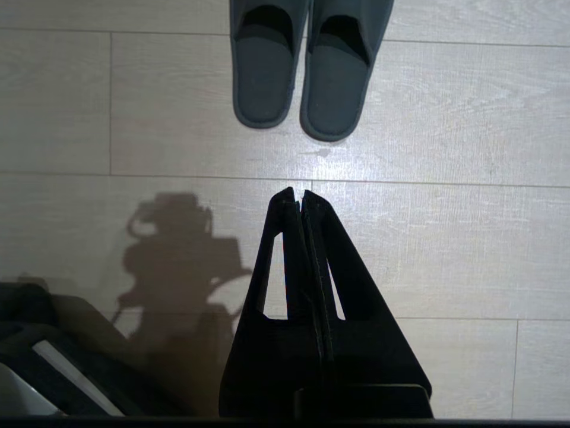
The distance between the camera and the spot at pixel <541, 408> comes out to 57.8cm.
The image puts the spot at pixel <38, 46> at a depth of 50.3cm.
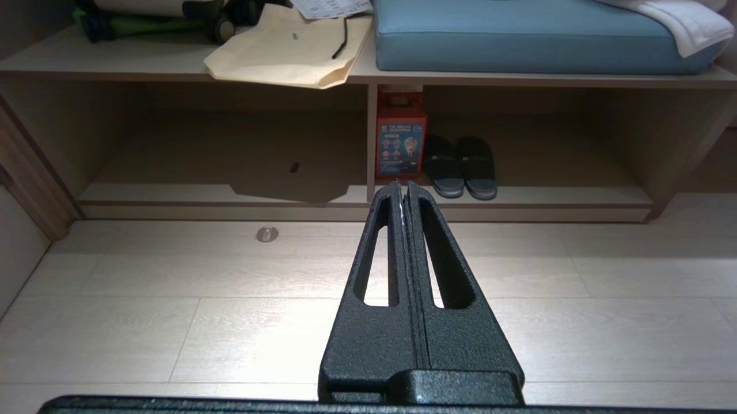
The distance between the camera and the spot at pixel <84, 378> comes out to 72.0cm.
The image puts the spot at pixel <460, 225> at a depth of 104.5cm.
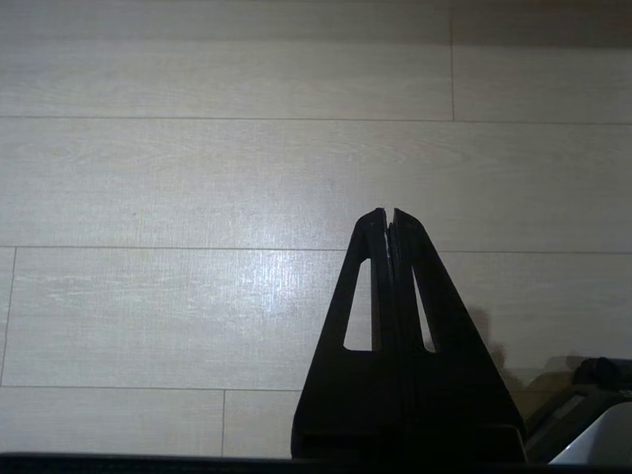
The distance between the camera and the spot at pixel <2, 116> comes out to 68.0cm.
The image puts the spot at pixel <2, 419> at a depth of 62.1cm.
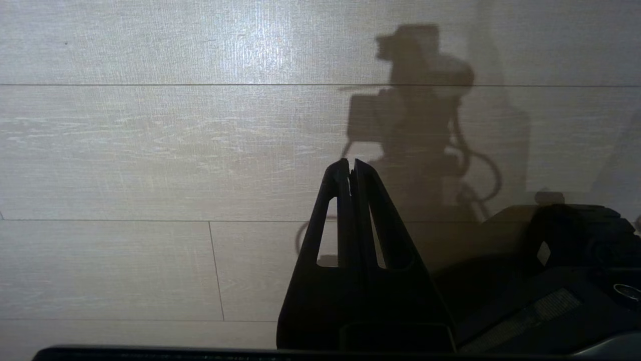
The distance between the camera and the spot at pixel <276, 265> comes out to 51.5cm.
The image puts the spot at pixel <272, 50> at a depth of 39.4cm.
